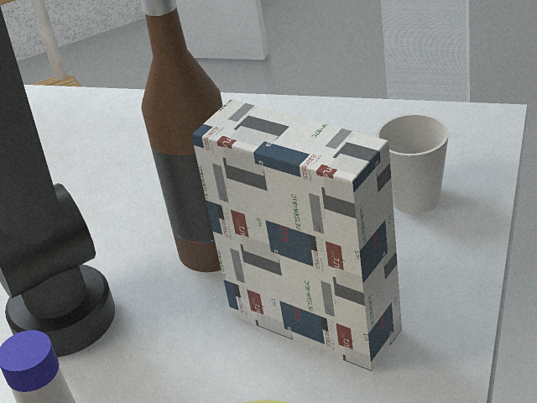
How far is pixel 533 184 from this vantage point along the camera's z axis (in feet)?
8.216

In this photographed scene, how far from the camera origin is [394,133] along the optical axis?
1051 millimetres

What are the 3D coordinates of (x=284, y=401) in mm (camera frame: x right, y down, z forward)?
(13, 173, 861)

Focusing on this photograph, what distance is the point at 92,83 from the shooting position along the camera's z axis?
10.420 feet

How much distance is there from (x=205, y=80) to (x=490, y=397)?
0.380 meters

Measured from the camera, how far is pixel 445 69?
253.1 cm

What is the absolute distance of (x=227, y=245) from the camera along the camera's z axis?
903 mm

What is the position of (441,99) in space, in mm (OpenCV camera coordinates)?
(450, -265, 2591)

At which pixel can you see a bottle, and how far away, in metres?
[171,128], 0.913 metres

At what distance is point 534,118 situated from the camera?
271.7 centimetres

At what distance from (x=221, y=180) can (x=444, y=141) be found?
267mm

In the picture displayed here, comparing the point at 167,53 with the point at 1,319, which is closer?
the point at 167,53

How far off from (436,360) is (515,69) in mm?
2169

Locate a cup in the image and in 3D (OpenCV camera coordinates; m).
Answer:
[415,169], at (0.148, -0.033, 1.004)

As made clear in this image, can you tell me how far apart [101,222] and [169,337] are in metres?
0.208

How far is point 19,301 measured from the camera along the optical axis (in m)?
0.976

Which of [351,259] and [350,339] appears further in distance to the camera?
[350,339]

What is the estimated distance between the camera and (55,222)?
2.942ft

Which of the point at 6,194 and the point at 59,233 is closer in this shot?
the point at 6,194
